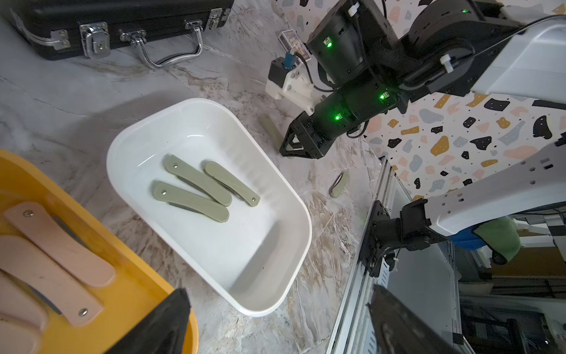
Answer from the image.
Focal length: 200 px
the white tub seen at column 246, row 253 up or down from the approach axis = down
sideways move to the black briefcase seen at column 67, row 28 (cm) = left 21.5
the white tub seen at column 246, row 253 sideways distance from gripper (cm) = left 4.9
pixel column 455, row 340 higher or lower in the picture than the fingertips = lower
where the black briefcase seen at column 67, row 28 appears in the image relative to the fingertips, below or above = above
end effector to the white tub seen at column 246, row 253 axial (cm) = 15.4
